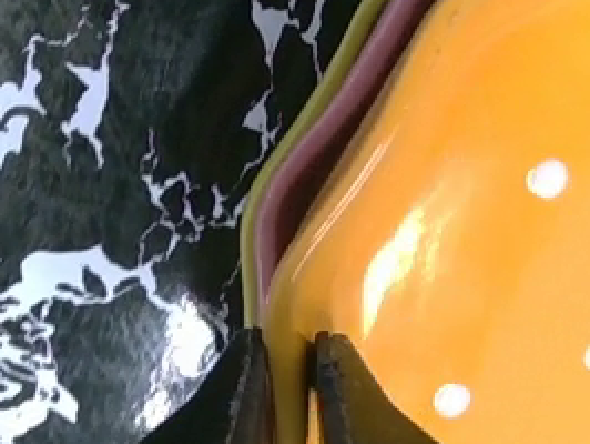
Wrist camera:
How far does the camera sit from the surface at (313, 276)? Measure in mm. 137 millimeters
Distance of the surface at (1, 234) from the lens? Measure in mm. 189 millimeters
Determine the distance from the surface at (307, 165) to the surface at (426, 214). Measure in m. 0.025 meters
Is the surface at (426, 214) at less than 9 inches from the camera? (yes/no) yes
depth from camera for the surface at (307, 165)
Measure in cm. 13.8 centimeters
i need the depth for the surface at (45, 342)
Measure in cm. 19.7 centimeters
